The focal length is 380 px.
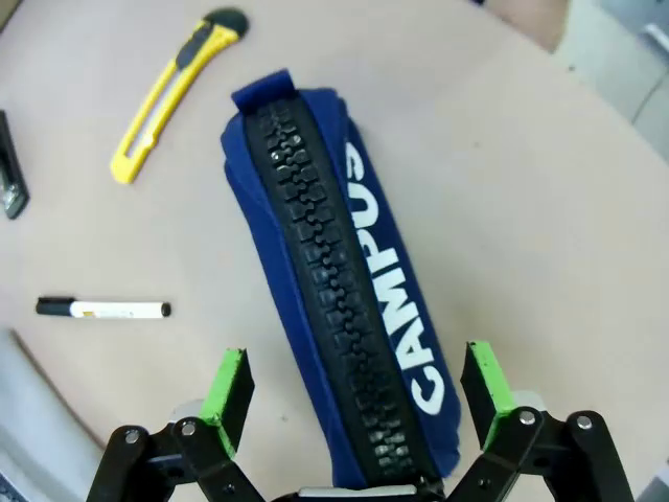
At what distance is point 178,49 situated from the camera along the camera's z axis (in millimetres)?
237

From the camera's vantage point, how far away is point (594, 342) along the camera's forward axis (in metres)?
0.208

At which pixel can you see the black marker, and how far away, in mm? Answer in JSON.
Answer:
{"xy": [102, 307], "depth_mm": 238}

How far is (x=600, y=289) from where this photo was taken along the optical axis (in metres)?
0.207

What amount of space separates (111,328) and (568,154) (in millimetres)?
339

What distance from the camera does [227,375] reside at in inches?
4.72

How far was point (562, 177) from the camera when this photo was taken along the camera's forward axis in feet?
0.689

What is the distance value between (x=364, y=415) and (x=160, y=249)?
179mm

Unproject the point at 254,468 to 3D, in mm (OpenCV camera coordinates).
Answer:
(-56, 146, 236)

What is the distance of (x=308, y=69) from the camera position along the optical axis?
227 millimetres

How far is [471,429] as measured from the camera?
0.219 metres

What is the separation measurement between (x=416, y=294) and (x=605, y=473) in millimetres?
149

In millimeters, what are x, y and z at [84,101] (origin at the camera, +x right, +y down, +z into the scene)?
(-204, -127, 247)

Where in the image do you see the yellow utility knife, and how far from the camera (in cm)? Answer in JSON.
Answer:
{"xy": [179, 88], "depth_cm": 22.8}

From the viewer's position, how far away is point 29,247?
25.6 cm

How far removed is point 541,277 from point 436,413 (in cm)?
10.6

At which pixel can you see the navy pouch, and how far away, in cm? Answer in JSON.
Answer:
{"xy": [345, 283], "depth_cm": 13.1}

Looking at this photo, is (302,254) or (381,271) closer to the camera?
(302,254)

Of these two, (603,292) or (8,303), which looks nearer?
(603,292)

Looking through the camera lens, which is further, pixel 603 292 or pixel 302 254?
pixel 603 292
